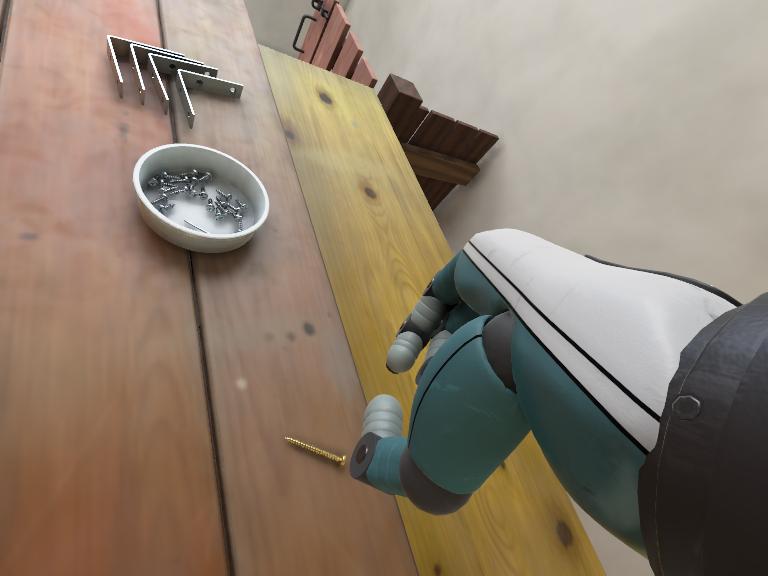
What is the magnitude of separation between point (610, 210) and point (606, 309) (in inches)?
45.83

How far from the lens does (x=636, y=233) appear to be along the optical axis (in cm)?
98.8

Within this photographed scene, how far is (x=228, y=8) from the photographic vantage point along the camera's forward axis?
49.1 centimetres

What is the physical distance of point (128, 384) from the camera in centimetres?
21.5

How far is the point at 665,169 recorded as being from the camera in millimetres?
936

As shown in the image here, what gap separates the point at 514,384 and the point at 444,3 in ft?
6.213

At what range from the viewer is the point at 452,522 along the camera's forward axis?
1.261 feet

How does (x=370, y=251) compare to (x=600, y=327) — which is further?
(x=370, y=251)

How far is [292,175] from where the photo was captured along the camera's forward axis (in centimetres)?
38.4

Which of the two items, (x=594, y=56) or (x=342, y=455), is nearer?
(x=342, y=455)

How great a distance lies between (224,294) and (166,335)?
0.163ft

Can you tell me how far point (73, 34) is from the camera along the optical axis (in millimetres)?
330

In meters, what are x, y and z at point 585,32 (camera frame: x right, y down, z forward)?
(0.594, -0.753, 1.086)

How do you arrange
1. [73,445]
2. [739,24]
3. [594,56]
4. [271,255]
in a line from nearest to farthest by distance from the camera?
[73,445] < [271,255] < [739,24] < [594,56]

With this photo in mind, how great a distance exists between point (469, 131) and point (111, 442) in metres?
1.262

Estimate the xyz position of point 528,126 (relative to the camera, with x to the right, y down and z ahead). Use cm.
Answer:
(48.4, -54.1, 123.5)

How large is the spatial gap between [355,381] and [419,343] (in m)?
0.132

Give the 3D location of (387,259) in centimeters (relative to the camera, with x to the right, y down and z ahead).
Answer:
(0.5, -4.2, 55.0)

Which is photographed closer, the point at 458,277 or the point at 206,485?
the point at 458,277

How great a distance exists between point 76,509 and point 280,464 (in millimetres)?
100

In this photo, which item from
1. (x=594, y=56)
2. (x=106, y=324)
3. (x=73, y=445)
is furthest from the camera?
(x=594, y=56)

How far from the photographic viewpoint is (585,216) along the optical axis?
109.2 cm

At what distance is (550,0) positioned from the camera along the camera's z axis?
117.0 centimetres
